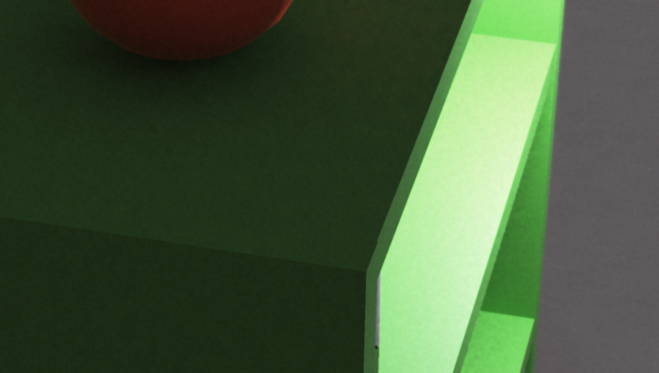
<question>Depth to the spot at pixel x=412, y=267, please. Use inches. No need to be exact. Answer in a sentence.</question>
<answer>The camera's distance to the spot at pixel x=412, y=267 comes out to 34 in.</answer>
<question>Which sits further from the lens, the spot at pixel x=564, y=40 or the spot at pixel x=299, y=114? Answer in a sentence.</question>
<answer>Of the two, the spot at pixel x=299, y=114 and the spot at pixel x=564, y=40, the farther is the spot at pixel x=564, y=40.</answer>
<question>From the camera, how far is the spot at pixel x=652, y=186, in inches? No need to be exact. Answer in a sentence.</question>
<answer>Along the camera's viewing axis, the spot at pixel x=652, y=186 is 118 in out.</answer>
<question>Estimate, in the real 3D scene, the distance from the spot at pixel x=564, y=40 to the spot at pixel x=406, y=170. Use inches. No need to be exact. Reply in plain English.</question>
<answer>Straight-line distance, the spot at pixel x=564, y=40 to the spot at pixel x=406, y=170: 107 in.</answer>
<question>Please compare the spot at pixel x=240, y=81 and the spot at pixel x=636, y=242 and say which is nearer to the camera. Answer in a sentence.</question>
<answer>Of the spot at pixel x=240, y=81 and the spot at pixel x=636, y=242, nearest the camera position is the spot at pixel x=240, y=81.</answer>
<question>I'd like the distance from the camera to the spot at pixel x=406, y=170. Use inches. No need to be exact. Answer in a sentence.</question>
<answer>The camera sees the spot at pixel x=406, y=170 at a depth of 25 in.</answer>
